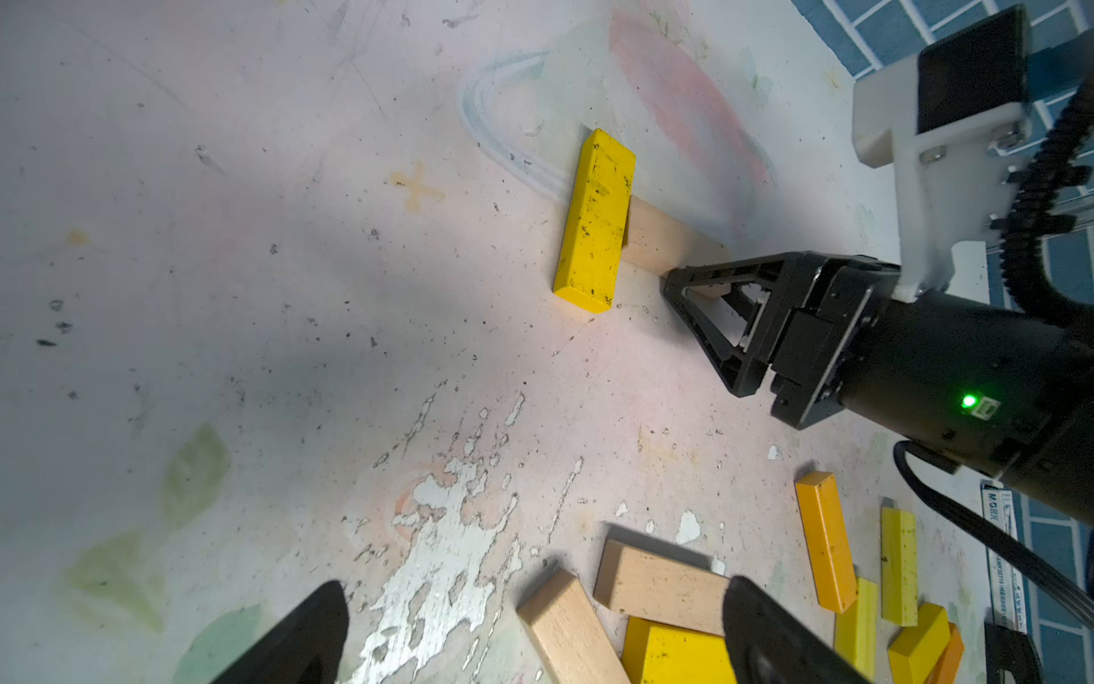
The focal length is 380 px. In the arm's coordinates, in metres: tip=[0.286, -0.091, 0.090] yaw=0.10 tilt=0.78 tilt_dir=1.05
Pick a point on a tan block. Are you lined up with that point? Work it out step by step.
Tan block: at (654, 240)
Spot straight below the gripper: (442, 517)
Gap right in the image ≈ 0.114 m
Gap up in the image ≈ 0.134 m
Image right, in the arm's axes = (cos(yaw), sin(yaw)) = (cos(0.10), sin(0.10)) = (0.995, 0.100)
Image up, in the arm's axes = (-sin(yaw), cos(yaw)) = (-0.100, 0.995)
Move = gap right · image right + gap up · image up = 0.114 · (0.995, 0.100) + 0.134 · (-0.100, 0.995) = (0.100, 0.145) m
New position = tip + move = (0.286, -0.091) + (0.100, 0.145) = (0.386, 0.054) m
Length of the move = √(0.100² + 0.145²) = 0.176 m
Lined up (within 0.02 m)? 0.176 ≥ 0.02, so no
